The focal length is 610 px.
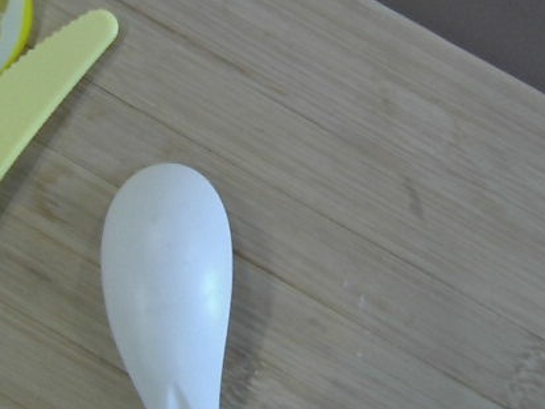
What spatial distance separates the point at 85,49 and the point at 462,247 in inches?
5.05

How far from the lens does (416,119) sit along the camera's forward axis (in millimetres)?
185

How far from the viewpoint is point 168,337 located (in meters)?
0.170

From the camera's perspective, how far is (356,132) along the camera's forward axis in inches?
7.33

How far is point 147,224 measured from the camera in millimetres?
174

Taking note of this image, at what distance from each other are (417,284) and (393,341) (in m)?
0.018

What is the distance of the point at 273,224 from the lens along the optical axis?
0.612 ft

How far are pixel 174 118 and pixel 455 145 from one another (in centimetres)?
8.6

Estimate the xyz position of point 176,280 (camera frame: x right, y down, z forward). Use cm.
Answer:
(-2.6, 2.1, 17.0)

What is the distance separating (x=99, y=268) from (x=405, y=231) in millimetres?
93

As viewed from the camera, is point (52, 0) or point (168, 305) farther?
point (52, 0)

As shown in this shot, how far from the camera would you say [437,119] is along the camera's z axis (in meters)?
0.185

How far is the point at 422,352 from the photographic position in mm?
182

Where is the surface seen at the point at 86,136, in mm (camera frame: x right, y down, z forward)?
(-56, -21, 191)

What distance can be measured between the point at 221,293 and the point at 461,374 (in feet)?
0.247

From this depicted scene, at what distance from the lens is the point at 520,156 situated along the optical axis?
0.183 metres

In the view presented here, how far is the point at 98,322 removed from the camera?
0.189m

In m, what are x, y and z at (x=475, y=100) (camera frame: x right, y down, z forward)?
(0.063, -0.032, 0.184)

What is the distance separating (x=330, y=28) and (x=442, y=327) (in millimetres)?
98
